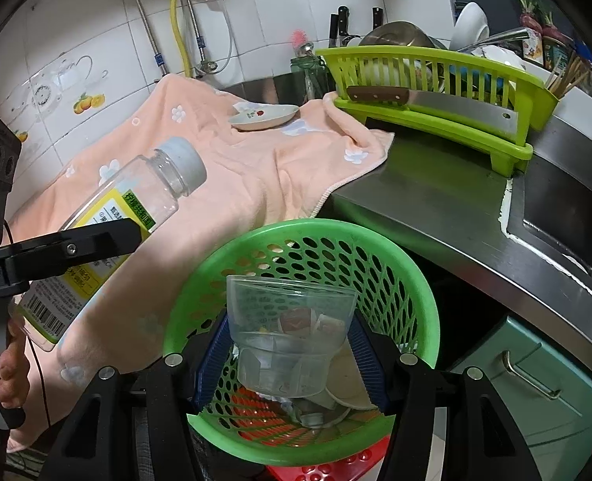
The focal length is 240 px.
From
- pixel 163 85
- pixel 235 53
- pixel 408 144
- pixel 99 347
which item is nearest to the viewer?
pixel 99 347

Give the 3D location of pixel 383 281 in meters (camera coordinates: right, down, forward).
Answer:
(0.104, 0.047, 0.270)

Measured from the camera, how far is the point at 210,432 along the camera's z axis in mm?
137

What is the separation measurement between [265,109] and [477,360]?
2.465 ft

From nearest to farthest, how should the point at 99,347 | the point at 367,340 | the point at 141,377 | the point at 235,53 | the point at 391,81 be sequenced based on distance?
1. the point at 141,377
2. the point at 367,340
3. the point at 99,347
4. the point at 391,81
5. the point at 235,53

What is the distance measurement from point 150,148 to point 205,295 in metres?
0.50

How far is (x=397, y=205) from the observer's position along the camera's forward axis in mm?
256

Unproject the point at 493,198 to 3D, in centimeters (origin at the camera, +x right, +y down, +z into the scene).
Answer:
(26.3, -5.9, 23.8)

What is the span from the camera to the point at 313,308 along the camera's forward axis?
0.09 metres

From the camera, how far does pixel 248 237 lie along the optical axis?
302 mm

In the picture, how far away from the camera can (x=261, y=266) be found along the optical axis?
1.082ft

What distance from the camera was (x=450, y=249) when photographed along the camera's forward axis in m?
0.20

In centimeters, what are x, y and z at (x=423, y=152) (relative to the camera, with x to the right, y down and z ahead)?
(21.5, -15.0, 34.6)

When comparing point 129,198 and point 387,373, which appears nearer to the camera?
point 387,373

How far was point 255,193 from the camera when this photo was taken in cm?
30.5

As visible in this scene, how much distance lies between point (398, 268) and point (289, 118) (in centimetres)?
45.4

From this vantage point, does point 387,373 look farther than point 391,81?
No

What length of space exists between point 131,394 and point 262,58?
817 mm

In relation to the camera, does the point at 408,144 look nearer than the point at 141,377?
No

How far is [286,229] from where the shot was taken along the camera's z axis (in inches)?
12.13

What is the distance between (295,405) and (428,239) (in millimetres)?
276

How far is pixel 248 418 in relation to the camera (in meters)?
0.22

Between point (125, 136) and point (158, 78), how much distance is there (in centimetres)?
20.5
